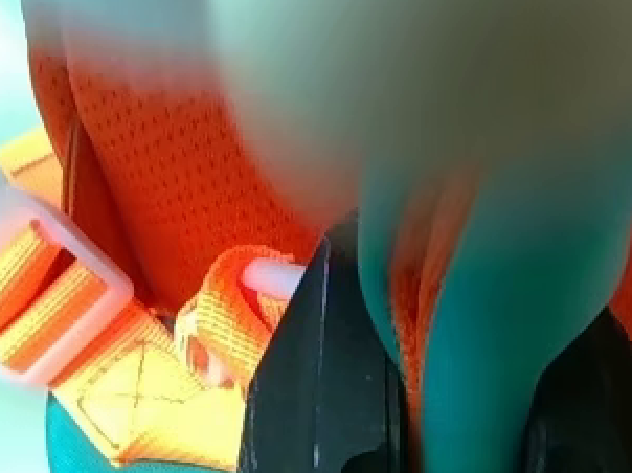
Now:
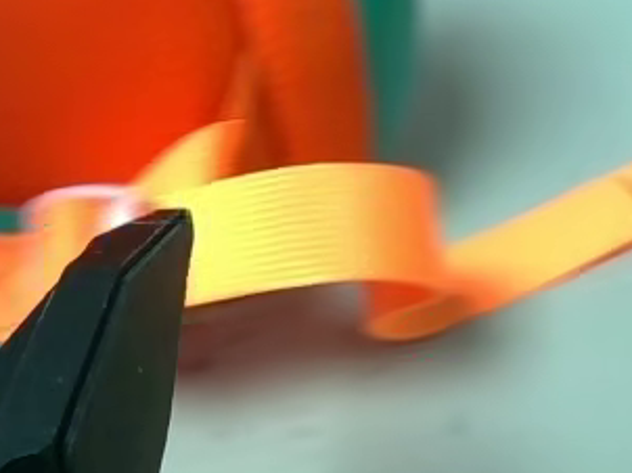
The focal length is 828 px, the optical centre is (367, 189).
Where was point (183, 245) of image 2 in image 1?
on the gripper
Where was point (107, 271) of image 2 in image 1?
on the gripper
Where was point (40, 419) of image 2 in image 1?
on the gripper
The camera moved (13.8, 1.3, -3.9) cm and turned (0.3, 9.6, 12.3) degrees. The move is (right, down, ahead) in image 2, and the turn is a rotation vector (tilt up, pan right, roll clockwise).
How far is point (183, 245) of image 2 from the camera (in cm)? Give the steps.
Same point in image 1: it moves with the camera, so can't triangulate
Estimated depth ≈ 11.9 cm
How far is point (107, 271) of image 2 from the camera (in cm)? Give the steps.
Same point in image 1: it moves with the camera, so can't triangulate
Estimated depth ≈ 9.9 cm
